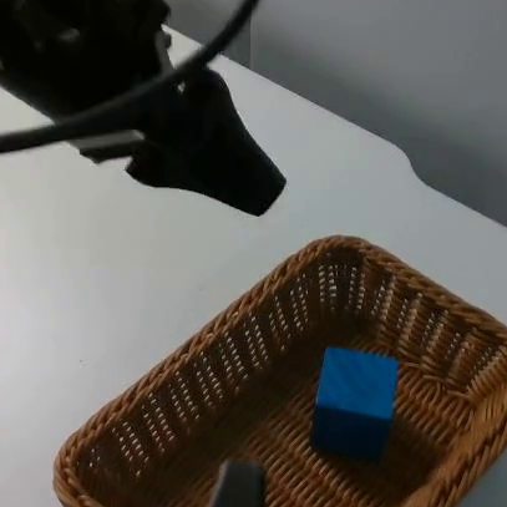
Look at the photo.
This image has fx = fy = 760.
**Question:** Would the gripper, opening to 0.03 metres, be too small for the blue cube at 355,404? (yes/no)
**Answer:** yes

**Question:** Taking the basket at 231,395 as reference, does the blue cube at 355,404 lie to the right or left of it in the picture?
**Answer:** right

